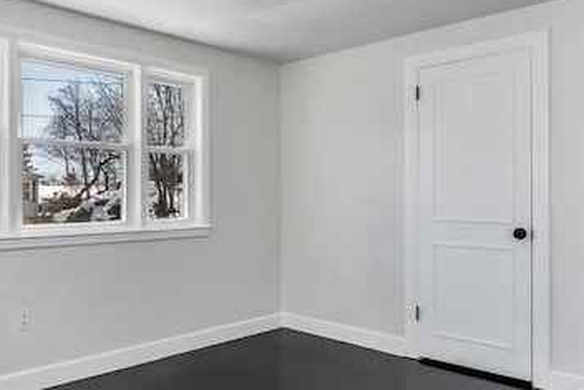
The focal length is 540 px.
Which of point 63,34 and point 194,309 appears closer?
point 63,34

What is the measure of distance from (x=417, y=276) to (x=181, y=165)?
200 cm

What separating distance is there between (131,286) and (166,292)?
1.04 ft

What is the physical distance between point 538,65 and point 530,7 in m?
0.38

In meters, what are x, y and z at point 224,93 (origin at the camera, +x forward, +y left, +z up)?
(4.49, 0.57, 0.83)

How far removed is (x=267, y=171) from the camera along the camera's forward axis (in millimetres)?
4852

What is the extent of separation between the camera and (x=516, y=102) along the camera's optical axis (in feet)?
12.2

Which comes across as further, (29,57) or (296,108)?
(296,108)

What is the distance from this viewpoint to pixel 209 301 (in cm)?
429

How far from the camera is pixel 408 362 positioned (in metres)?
4.01

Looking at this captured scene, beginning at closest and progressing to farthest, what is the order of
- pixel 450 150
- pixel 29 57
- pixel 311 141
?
pixel 29 57 < pixel 450 150 < pixel 311 141

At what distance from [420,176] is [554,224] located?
947mm

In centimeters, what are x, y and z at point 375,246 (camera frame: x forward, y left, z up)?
(437, -65, -41)

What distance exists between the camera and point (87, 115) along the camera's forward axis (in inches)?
143

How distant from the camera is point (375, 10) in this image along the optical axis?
11.9 feet

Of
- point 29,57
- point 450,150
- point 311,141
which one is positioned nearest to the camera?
point 29,57

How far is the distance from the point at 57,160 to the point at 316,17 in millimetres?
1958

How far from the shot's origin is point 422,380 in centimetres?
361

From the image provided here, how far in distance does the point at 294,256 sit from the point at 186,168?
129 centimetres

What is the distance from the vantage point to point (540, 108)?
362cm

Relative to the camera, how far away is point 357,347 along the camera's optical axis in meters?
4.35

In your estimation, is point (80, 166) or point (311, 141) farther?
point (311, 141)

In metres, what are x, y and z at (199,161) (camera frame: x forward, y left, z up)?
(4.29, 0.74, 0.26)
